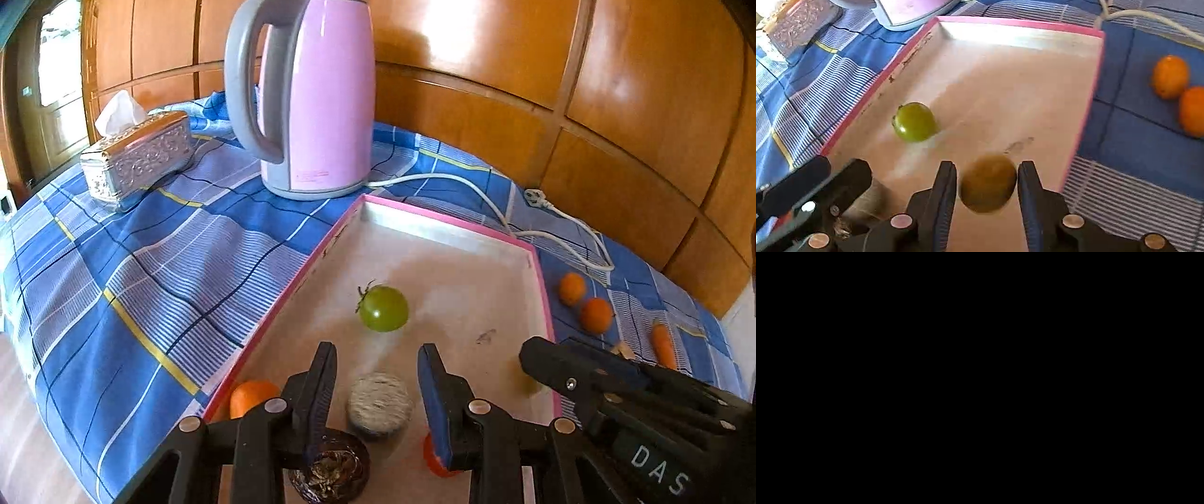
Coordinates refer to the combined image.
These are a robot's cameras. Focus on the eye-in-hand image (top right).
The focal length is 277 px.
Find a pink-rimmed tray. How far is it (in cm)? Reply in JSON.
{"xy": [1019, 33], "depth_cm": 26.2}
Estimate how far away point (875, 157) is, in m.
0.22
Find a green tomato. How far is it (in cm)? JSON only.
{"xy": [916, 122], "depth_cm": 20.7}
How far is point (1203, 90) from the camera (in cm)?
16.0
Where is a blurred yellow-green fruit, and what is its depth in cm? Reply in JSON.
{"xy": [988, 182], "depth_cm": 10.4}
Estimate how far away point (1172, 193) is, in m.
0.15
